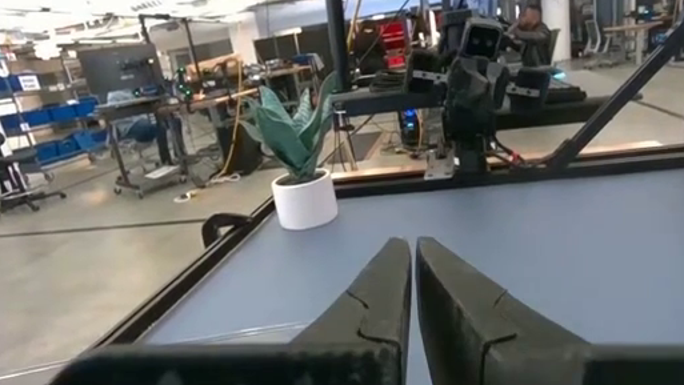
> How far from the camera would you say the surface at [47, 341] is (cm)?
219.8 centimetres.
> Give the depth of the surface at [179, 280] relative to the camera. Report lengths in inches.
It's 21.9 inches away.
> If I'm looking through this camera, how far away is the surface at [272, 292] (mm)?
It's about 513 millimetres away.
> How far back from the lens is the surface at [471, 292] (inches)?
I'd say 2.9 inches.
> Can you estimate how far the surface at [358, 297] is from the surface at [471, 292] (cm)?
About 2.0 centimetres, straight-line.
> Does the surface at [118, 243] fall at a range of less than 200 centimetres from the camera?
No
